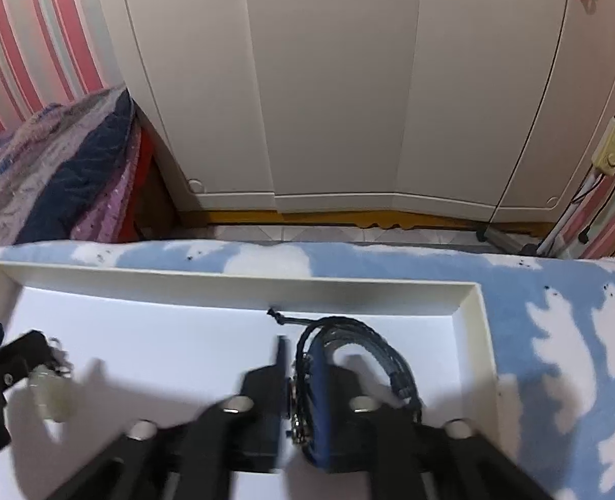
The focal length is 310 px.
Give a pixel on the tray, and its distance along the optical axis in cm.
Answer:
[475,335], 12.7 cm

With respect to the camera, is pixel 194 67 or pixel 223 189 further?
pixel 223 189

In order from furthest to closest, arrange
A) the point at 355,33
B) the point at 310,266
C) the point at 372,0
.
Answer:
the point at 355,33 → the point at 372,0 → the point at 310,266

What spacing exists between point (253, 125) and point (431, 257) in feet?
2.57

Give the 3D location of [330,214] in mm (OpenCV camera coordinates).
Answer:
(83, -128, 1123)

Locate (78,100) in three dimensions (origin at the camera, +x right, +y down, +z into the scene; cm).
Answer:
(-98.9, -67.0, 98.0)

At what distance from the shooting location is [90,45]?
102.6cm

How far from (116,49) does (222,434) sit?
962 mm

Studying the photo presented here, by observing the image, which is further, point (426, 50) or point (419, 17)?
point (426, 50)

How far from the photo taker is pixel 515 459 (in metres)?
0.11

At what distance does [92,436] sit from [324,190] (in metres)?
0.97

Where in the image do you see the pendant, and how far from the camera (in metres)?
(53, 398), 0.119 metres

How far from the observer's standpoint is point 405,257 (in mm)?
186

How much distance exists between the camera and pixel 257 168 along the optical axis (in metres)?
0.97

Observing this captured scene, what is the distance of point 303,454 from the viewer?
0.12 metres

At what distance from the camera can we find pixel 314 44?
644mm

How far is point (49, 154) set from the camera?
0.71m

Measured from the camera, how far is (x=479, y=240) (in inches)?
43.43

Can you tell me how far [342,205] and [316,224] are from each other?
138mm
